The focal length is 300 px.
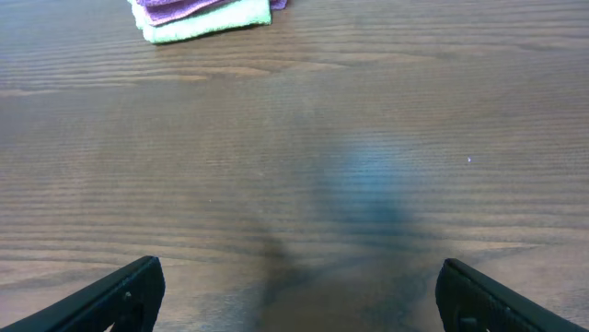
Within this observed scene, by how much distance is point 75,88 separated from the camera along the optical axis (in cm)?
30.5

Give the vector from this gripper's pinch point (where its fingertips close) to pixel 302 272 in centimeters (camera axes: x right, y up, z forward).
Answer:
(0.4, -3.2, 9.1)

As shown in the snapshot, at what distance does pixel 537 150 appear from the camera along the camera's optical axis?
8.57 inches

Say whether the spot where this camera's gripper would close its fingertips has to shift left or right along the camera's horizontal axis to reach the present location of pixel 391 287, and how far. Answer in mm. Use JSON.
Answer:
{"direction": "right", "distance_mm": 57}

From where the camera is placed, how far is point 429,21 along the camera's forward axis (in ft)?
1.024

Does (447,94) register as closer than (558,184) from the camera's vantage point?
No

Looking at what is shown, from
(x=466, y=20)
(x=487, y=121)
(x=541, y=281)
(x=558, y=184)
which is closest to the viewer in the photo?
(x=541, y=281)

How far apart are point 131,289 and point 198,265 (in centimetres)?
12.2

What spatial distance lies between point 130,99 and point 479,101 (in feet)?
1.039

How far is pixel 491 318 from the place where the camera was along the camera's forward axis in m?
0.070

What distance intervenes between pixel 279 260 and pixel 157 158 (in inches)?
5.30

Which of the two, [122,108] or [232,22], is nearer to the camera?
[122,108]

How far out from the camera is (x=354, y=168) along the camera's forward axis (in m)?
0.224

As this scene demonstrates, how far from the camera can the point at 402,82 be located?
0.267 metres

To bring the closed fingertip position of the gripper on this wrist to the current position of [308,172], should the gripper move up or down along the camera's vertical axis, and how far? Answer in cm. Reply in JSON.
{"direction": "up", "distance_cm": 2.9}

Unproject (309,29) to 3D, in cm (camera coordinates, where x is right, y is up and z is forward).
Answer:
(1.4, 14.9, 32.3)

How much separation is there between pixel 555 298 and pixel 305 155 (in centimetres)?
17.5

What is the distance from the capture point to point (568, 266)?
0.573ft

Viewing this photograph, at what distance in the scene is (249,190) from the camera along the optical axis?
222mm

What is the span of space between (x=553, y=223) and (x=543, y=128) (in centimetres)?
8.1

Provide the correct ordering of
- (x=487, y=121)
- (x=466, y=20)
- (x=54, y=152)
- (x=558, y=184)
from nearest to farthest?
(x=558, y=184) < (x=487, y=121) < (x=54, y=152) < (x=466, y=20)

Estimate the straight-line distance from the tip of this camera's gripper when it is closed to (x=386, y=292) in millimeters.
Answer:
105

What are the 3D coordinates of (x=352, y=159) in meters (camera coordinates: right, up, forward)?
(0.042, 0.006, 0.228)

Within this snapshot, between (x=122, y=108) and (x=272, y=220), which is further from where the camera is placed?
(x=122, y=108)

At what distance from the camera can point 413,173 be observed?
0.712 feet

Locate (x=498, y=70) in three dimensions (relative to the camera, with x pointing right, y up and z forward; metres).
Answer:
(0.180, 0.086, 0.265)

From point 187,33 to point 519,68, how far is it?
0.329 meters
